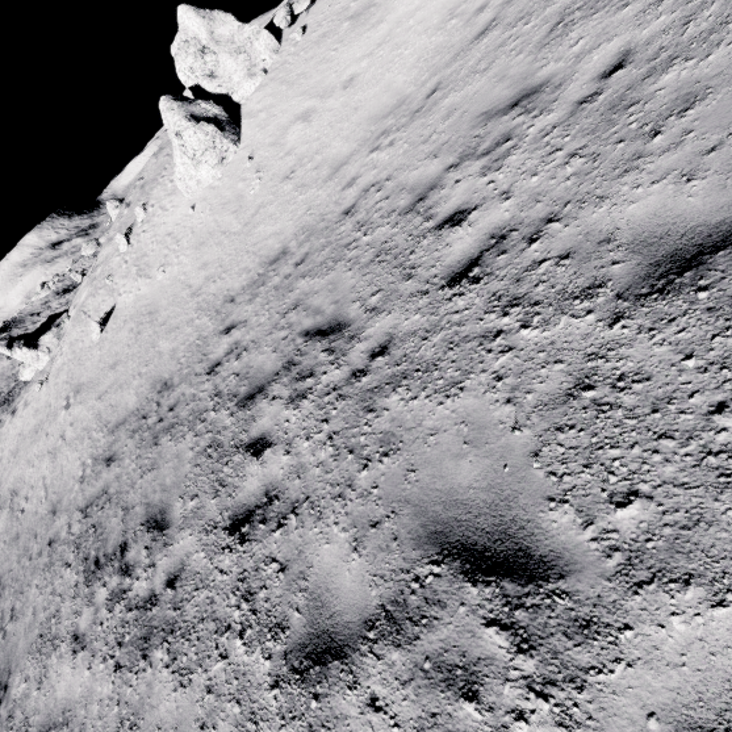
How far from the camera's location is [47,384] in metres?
17.4

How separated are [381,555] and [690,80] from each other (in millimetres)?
5087

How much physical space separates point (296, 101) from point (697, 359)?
13.3m

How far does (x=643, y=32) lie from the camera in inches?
178

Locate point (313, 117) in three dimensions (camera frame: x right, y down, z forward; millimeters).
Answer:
(-1492, -7048, 11578)

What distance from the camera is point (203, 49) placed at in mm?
14658

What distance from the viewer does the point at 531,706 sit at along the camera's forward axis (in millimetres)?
2425

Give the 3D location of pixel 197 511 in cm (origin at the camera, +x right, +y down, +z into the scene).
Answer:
(-244, 210, 622)

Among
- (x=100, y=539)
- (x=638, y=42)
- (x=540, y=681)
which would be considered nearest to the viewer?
(x=540, y=681)

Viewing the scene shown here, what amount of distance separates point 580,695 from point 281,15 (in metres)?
18.9

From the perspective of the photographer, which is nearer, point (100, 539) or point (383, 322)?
point (383, 322)

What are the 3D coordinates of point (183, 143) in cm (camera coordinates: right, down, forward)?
(-592, -721, 1329)

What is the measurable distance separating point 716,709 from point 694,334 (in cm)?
200

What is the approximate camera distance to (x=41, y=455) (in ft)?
42.4

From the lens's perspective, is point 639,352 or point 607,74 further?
point 607,74

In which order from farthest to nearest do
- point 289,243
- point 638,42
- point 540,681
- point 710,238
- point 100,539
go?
point 289,243, point 100,539, point 638,42, point 710,238, point 540,681

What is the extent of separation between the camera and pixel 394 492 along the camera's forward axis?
3.91 m

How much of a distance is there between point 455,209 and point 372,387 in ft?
8.77

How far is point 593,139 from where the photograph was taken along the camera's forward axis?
4329mm

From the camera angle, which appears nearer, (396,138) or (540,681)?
(540,681)

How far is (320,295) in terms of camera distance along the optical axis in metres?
7.15

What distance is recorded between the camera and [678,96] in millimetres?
3752

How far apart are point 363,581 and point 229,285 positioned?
28.5 ft
